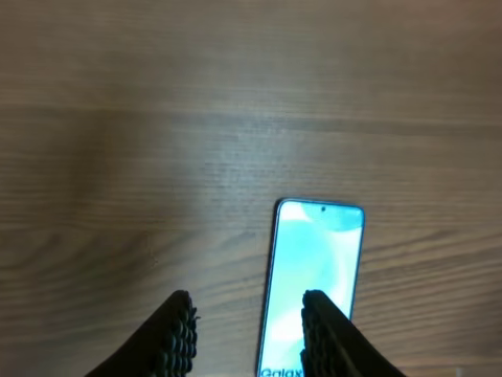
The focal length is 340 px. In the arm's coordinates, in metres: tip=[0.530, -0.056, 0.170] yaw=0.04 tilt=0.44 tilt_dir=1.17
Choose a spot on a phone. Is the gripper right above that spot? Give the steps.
Phone: at (318, 226)
Spot straight below the gripper: (194, 219)
Error right in the image ≈ 0.099 m
Error up in the image ≈ -0.007 m
Image right, in the arm's axes = (cos(yaw), sin(yaw)) = (cos(0.04), sin(0.04)) = (0.999, 0.040)
Image up, in the arm's axes = (-sin(yaw), cos(yaw)) = (-0.040, 0.999)
Move = error right × image right + error up × image up = 0.099 × (0.999, 0.040) + (-0.007) × (-0.040, 0.999) = (0.099, -0.003) m
Goal = tip + move = (0.530, -0.056) + (0.099, -0.003) = (0.629, -0.059) m
Length of the move = √(0.099² + (-0.003)²) = 0.099 m
Lined up (within 0.02 m)? 0.099 ≥ 0.02, so no
